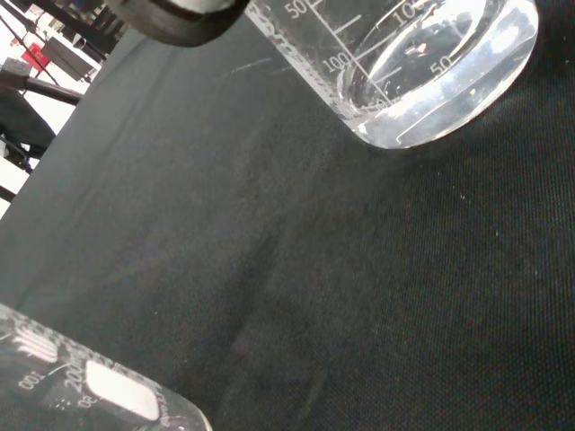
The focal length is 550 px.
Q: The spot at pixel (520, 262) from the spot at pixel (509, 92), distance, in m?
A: 0.056 meters
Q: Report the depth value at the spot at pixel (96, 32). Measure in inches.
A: 83.9 inches
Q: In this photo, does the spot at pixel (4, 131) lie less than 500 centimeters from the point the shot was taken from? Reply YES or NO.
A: YES
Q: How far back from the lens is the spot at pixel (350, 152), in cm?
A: 18.8 centimeters
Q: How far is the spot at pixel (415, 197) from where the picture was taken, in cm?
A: 15.2 centimeters
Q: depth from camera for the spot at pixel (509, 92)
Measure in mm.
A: 151 millimeters
